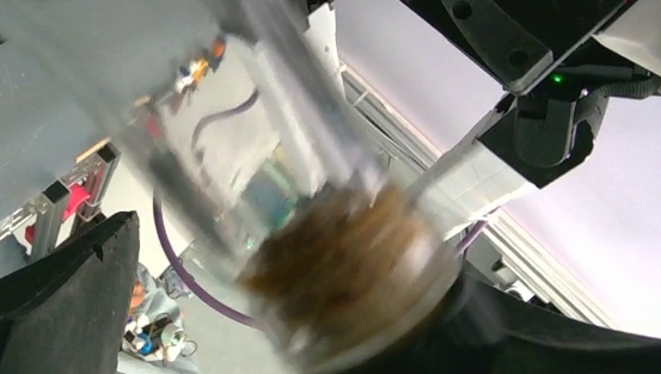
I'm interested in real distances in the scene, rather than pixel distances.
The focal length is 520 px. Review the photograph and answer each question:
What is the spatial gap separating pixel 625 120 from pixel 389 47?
315mm

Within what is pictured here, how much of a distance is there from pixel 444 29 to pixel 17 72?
360mm

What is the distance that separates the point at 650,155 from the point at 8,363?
0.799 metres

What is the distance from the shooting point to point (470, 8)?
242 millimetres

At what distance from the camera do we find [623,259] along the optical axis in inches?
33.24

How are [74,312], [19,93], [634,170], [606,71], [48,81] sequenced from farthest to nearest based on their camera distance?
[634,170] → [48,81] → [19,93] → [606,71] → [74,312]

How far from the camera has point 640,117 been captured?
698mm

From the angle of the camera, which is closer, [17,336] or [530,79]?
[17,336]

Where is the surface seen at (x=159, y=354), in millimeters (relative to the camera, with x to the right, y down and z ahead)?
(-339, 332, 1003)

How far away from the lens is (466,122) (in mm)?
785

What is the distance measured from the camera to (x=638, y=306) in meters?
0.888

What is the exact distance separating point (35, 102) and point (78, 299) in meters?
0.470

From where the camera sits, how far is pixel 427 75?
30.13 inches

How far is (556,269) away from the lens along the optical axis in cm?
89.0

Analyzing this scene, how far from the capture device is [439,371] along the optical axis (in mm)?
87

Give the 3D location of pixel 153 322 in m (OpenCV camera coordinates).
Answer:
(-0.346, 0.265, 0.987)

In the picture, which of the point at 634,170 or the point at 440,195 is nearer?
the point at 440,195

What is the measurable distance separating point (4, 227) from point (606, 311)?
0.949 meters

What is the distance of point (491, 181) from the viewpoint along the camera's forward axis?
416 millimetres

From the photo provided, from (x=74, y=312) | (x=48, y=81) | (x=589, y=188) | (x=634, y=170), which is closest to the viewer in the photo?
(x=74, y=312)

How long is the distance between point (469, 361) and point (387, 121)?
75.9cm

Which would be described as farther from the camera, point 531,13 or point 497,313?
point 531,13

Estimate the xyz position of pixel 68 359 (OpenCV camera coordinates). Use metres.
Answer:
(-0.047, 0.031, 0.088)
